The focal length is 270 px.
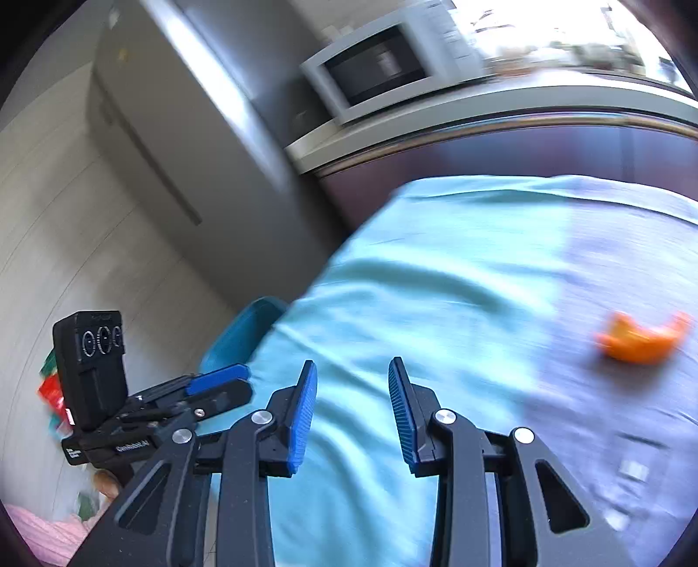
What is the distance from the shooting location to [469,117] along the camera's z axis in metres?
0.376

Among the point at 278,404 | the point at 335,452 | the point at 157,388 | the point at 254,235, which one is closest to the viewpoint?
the point at 278,404

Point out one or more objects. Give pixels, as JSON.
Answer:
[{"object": "peel", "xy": [642, 342]}, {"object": "white microwave oven", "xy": [384, 66]}]

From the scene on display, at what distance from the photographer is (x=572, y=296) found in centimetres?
14.1

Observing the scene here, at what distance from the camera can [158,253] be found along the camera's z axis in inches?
44.69

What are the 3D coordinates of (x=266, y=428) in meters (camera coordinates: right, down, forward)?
(-0.025, 0.038, 0.072)

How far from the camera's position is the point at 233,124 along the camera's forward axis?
1.591ft

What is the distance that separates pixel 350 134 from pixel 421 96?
0.243 meters

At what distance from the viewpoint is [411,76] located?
48.8 cm

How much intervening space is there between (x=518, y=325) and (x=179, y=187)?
40.66 inches

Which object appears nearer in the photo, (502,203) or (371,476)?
(371,476)

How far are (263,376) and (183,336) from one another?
1321mm

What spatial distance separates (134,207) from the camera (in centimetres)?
99.3

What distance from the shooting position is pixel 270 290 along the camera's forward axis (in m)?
1.079

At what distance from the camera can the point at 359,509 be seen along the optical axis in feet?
0.409

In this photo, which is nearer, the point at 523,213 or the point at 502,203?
the point at 523,213

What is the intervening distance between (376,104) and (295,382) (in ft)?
2.392

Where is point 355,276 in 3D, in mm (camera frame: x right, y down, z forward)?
(5, -26, 278)
